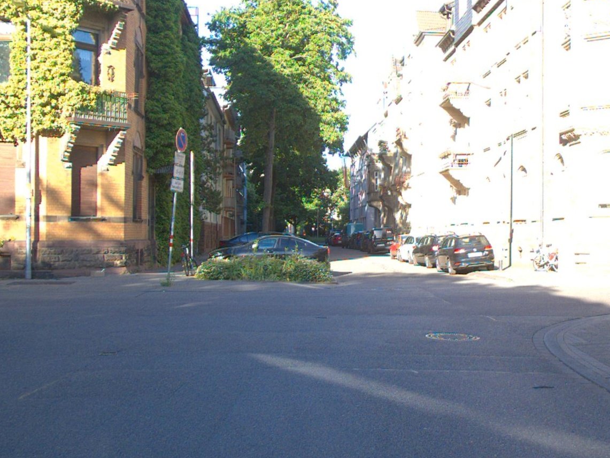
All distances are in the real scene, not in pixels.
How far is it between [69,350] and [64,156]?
15922 millimetres

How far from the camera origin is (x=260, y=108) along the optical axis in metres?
50.3

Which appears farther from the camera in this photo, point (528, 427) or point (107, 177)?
point (107, 177)

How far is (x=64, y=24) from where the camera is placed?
25.6m

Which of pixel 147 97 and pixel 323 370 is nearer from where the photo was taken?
pixel 323 370

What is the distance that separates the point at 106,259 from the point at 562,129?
618 inches

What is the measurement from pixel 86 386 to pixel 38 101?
1841cm

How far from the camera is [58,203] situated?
25.9 meters

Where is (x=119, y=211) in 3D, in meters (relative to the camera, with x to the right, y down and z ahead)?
(-5.72, -0.51, 27.42)

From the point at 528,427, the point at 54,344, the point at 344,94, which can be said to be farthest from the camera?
the point at 344,94

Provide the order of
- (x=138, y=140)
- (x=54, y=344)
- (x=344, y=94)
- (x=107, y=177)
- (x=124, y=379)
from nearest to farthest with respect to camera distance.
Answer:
(x=124, y=379)
(x=54, y=344)
(x=107, y=177)
(x=138, y=140)
(x=344, y=94)

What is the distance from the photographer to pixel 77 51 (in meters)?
26.1

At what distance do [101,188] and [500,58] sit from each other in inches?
811

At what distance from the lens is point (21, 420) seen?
23.1 feet

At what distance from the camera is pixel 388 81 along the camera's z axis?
258ft

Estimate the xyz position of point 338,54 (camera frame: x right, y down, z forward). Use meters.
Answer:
(1.95, -9.68, 50.27)

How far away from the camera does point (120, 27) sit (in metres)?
26.9

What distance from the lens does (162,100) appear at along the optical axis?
31.9m

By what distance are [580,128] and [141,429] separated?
24309 mm

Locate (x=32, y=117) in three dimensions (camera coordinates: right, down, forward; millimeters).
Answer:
(-7718, -3036, 25425)

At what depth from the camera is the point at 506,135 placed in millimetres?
39309

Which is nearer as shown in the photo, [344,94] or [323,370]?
[323,370]

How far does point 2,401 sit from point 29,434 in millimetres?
1629
